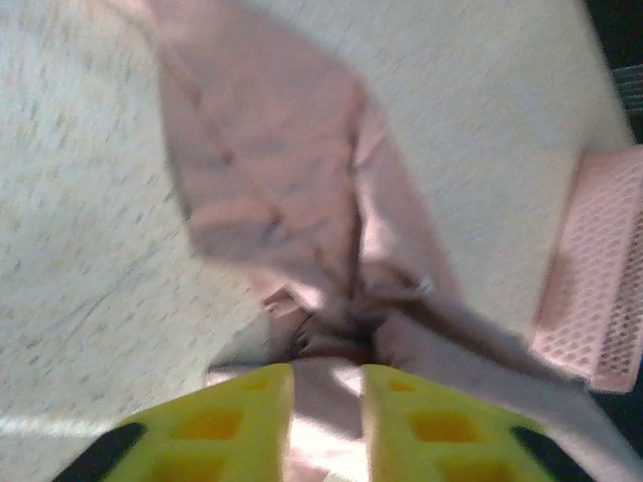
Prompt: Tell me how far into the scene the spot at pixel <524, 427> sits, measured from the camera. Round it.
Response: approx. 0.06 m

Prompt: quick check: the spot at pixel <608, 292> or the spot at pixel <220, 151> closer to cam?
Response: the spot at pixel <220, 151>

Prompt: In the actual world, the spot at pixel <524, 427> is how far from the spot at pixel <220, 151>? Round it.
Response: approx. 0.21 m

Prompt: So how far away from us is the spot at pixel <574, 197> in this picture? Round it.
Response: approx. 0.56 m

